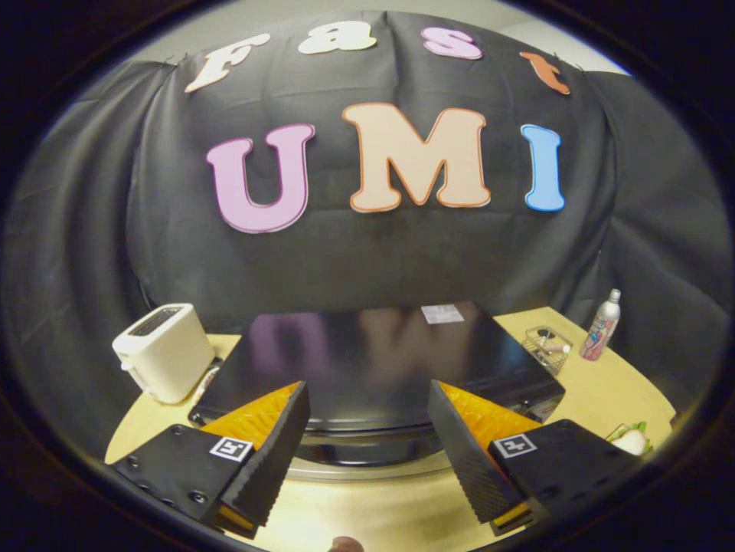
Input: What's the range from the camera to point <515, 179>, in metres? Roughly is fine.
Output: Close to 0.55 metres.
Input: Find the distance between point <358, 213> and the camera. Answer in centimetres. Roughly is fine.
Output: Approximately 57 centimetres.
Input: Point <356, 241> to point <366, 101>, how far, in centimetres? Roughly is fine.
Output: That's roughly 41 centimetres.
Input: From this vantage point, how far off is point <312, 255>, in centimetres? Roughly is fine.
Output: It's 61 centimetres away.
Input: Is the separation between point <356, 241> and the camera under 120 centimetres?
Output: Yep
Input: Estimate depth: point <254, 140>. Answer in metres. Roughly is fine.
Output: That's 0.50 metres.
